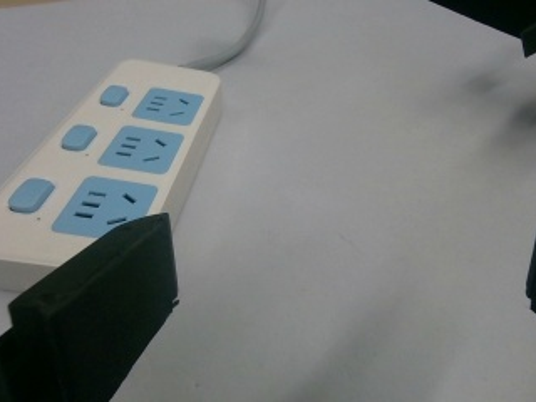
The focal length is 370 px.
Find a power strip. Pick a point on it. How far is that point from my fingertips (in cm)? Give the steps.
Where the fingertips would meet: pixel (349, 225), depth ≈ 11.4 cm
Power strip: pixel (96, 158), depth ≈ 18.4 cm
Forward = object depth - fingertip depth = 18.4 - 11.4 = 7.0 cm
Right of the fingertips ≈ -12.2 cm
Down from the fingertips ≈ -2.9 cm
Distance = √(forward² + right² + down²) = √(7.0² + (-12.2)² + (-2.9)²) = 14.4 cm
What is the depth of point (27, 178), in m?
0.167
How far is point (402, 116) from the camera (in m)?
0.317
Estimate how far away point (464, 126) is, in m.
0.323
